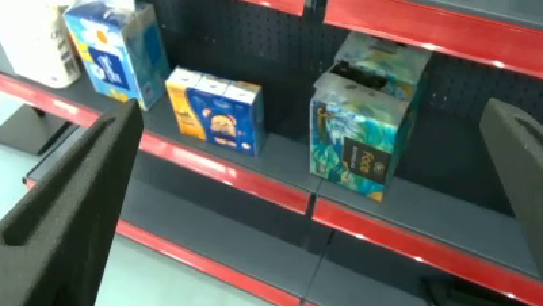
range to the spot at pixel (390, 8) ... 423 millimetres
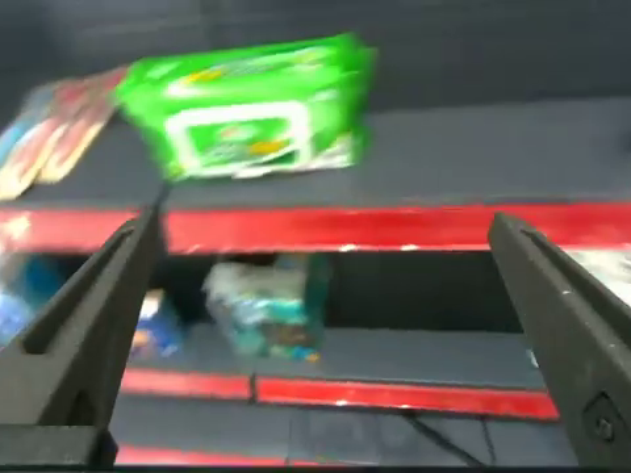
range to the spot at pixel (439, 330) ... 718 millimetres
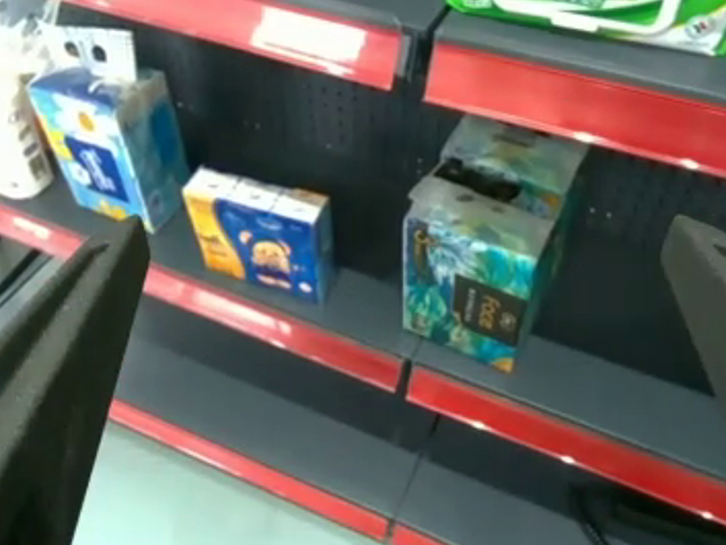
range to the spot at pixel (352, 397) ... 1093 millimetres
